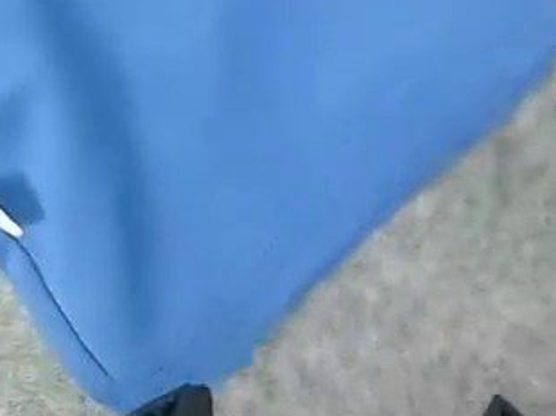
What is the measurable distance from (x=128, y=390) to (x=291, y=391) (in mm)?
50

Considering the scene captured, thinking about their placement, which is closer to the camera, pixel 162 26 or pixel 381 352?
pixel 162 26

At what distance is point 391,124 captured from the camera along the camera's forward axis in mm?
209

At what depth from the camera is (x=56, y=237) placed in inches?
8.32

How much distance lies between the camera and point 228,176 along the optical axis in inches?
8.61

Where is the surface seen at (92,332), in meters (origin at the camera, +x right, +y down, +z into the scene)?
(-0.051, 0.034, 0.219)

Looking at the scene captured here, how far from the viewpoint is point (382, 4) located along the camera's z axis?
209 millimetres

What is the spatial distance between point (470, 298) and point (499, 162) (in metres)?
0.041

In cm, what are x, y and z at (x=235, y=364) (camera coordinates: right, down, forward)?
(-1.2, 4.6, 23.3)

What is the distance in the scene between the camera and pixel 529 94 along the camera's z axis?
0.720 feet

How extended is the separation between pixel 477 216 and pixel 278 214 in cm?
5.6

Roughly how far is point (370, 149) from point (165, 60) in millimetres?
57

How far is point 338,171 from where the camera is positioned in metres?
0.216

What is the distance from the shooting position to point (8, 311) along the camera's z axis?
22.8cm

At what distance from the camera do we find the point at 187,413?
0.123 meters

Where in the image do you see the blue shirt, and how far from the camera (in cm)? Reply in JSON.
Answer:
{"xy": [178, 117], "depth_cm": 21.5}
